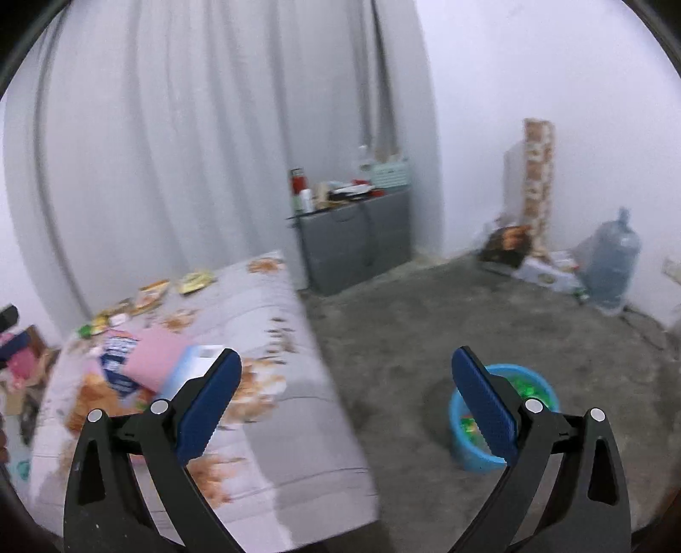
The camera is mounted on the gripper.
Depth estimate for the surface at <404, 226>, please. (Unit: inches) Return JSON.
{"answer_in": 52.9}

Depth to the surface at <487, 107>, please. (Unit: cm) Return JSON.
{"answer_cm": 108.5}

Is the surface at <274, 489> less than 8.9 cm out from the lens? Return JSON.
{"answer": false}

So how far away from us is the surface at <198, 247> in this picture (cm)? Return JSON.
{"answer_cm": 106.5}

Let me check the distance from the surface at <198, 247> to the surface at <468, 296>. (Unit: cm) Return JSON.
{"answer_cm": 127.1}

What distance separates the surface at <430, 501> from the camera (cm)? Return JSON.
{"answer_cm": 45.8}

